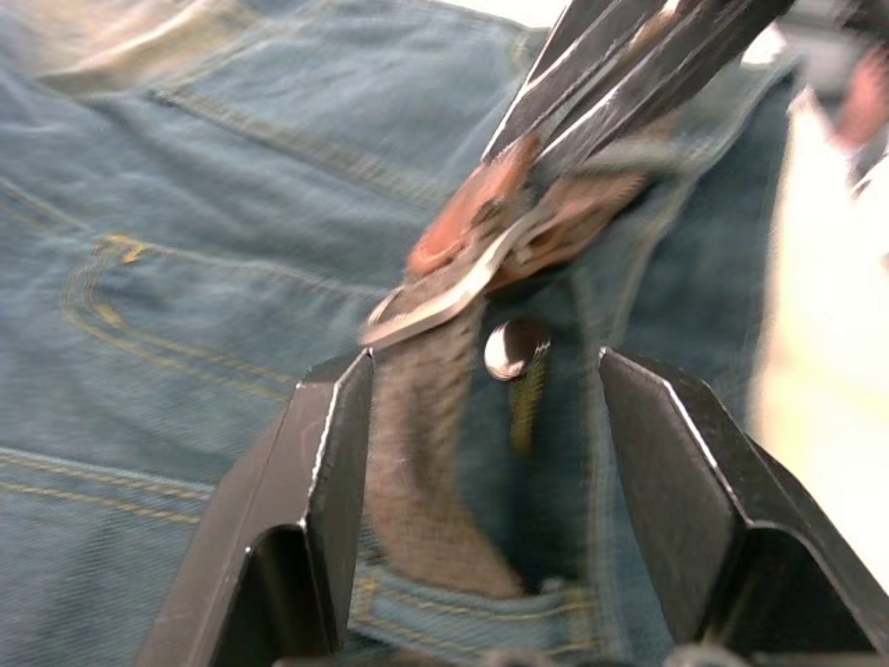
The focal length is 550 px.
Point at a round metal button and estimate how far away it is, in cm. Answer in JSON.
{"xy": [517, 343], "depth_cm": 15.4}
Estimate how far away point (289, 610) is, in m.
0.062
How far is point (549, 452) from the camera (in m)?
0.134
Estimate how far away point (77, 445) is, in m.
0.139
